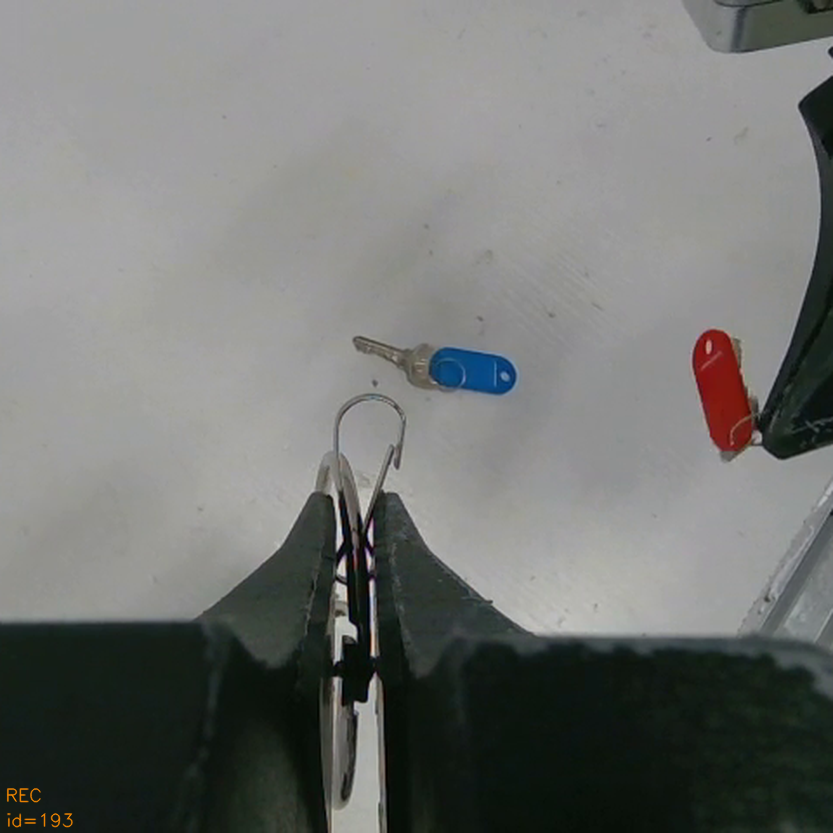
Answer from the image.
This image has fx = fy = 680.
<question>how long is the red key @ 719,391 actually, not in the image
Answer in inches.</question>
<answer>roughly 1.8 inches</answer>
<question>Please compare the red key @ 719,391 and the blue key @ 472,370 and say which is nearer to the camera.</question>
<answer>the red key</answer>
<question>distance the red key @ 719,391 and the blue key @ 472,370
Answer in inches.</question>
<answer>roughly 5.6 inches</answer>
